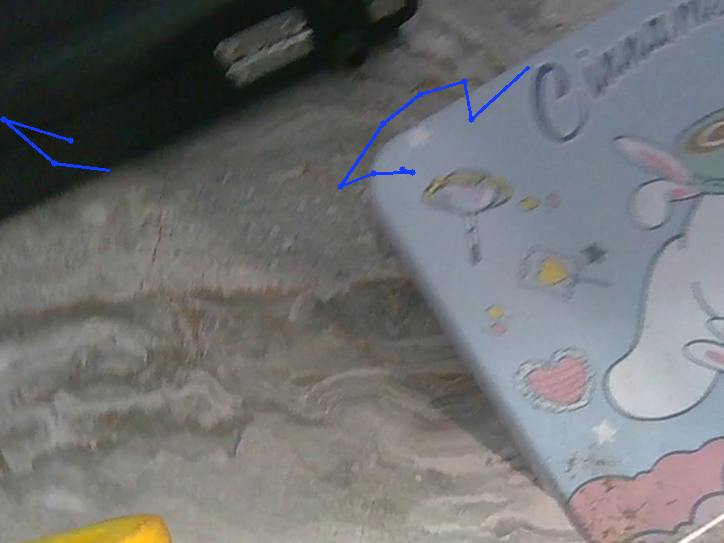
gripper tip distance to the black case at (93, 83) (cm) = 18.3
